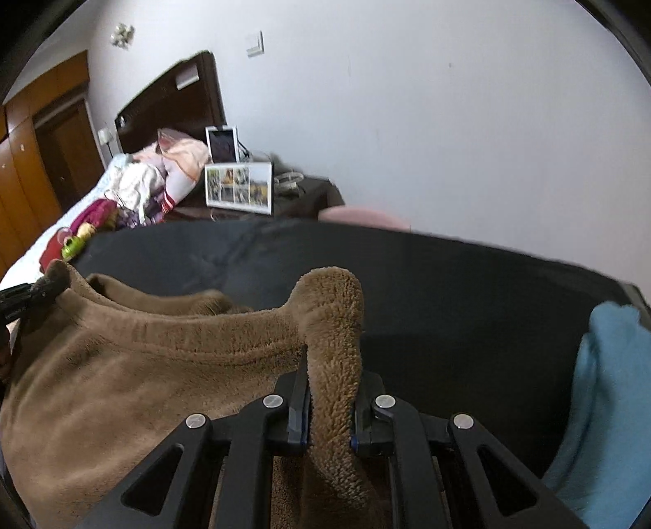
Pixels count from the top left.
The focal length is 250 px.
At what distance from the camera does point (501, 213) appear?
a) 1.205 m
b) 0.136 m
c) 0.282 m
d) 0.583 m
d
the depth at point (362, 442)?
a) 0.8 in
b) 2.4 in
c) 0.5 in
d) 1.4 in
b
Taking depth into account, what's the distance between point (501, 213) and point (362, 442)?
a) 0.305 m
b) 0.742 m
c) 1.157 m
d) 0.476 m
b
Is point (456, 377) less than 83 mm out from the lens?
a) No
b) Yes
a
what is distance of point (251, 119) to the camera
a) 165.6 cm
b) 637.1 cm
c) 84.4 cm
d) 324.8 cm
c
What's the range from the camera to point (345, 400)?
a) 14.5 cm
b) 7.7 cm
b
